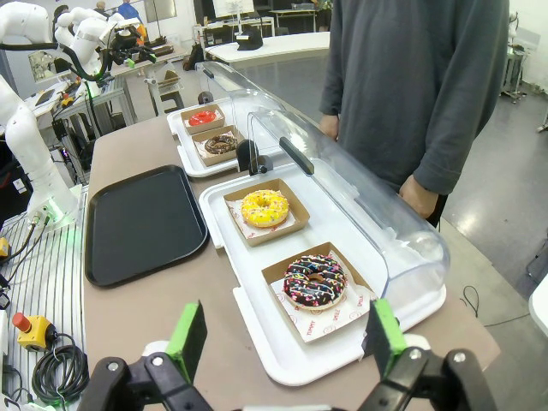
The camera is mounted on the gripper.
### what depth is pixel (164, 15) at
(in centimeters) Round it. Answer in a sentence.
Measured from the camera, pixel (164, 15) is 438 cm away.

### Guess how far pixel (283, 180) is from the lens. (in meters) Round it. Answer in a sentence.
The depth of pixel (283, 180) is 0.70 m.

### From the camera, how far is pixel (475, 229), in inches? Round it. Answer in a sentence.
Along the camera's viewing axis, pixel (475, 229) is 63 in out.

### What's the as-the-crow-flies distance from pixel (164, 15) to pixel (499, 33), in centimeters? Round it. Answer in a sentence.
Measured in 3D, the distance from pixel (164, 15) to pixel (499, 33) is 559 cm.

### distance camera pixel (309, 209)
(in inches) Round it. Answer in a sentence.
The distance from the camera to pixel (309, 209) is 25 in.

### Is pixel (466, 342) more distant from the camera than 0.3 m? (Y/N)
Y

